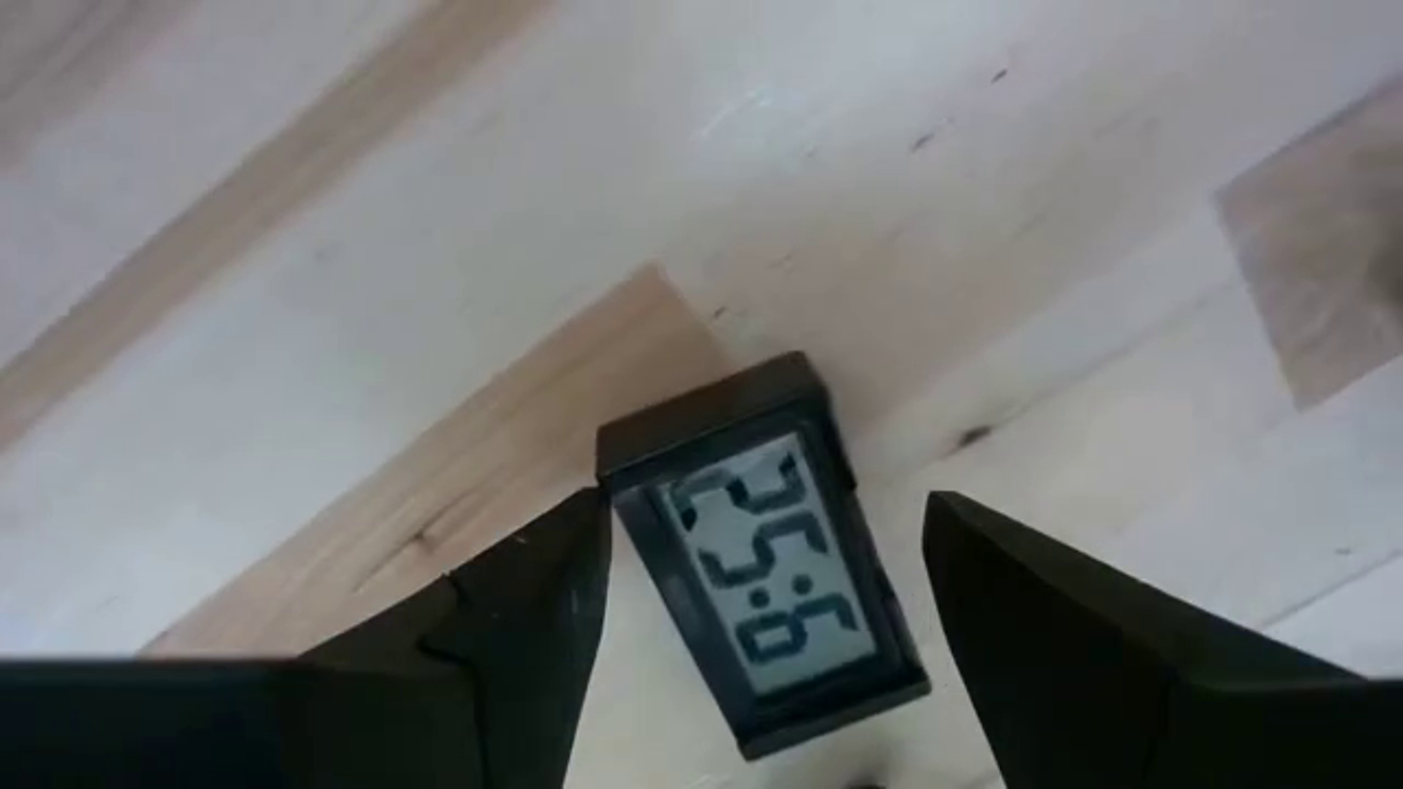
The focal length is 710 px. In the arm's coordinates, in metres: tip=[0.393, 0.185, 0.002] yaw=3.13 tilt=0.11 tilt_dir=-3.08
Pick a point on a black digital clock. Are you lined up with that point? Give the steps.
Black digital clock: at (728, 483)
Where the gripper would land: (772, 519)
Error right in the picture ≈ -0.008 m
Error up in the picture ≈ 0.009 m
Picture right, in the arm's axes = (cos(yaw), sin(yaw)) = (cos(3.13), sin(3.13)) = (-1.000, 0.012)
Picture up, in the arm's axes = (-sin(yaw), cos(yaw)) = (-0.012, -1.000)
Move = error right * picture right + error up * picture up = -0.008 * (-1.000, 0.012) + 0.009 * (-0.012, -1.000) = (0.008, -0.009) m
Target = tip + move = (0.393, 0.185) + (0.008, -0.009) = (0.401, 0.176) m
Length of the move = sqrt(0.008^2 + (-0.009)^2) = 0.012 m
Lined up (within 0.02 m)? 0.012 < 0.02, so yes
